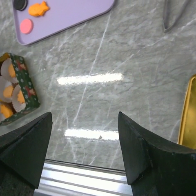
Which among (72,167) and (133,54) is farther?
(72,167)

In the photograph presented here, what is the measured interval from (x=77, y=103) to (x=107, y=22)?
0.21 m

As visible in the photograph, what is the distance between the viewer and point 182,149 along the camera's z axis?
71 millimetres

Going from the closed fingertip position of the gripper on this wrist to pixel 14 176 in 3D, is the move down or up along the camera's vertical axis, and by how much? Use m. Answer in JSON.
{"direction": "down", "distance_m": 0.022}

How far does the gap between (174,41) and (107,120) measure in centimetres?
22.2

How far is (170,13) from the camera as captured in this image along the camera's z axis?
33.8 cm

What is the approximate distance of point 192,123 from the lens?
323mm

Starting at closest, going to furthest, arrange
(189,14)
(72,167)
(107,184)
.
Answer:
1. (189,14)
2. (107,184)
3. (72,167)

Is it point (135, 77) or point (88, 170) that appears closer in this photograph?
point (135, 77)

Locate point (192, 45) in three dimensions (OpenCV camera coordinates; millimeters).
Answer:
(187, -103, 325)

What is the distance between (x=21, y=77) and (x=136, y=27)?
319 millimetres

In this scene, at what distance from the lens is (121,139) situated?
133mm

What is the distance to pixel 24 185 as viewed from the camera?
90mm

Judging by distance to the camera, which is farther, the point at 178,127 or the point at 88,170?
the point at 88,170

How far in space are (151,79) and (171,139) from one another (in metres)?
0.13

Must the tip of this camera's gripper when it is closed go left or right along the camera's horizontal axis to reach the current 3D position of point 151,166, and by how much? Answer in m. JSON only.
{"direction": "right", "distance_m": 0.036}

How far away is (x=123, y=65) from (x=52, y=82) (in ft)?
0.65

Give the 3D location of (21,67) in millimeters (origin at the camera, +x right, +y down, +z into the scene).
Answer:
(-218, -87, 446)

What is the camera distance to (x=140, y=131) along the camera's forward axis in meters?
0.10

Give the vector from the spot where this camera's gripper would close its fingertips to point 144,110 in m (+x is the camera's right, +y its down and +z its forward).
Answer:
(0.114, 0.009, 0.208)

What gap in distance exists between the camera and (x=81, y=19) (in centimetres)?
40.5

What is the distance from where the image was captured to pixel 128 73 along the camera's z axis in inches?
14.48

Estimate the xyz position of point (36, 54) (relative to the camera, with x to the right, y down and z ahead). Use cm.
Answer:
(-17.9, -12.7, 45.7)

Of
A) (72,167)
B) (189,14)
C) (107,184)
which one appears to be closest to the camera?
(189,14)

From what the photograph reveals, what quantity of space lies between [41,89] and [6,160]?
0.40 metres

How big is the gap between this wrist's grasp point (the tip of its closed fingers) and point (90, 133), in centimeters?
26.1

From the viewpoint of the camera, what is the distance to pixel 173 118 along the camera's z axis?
0.34 meters
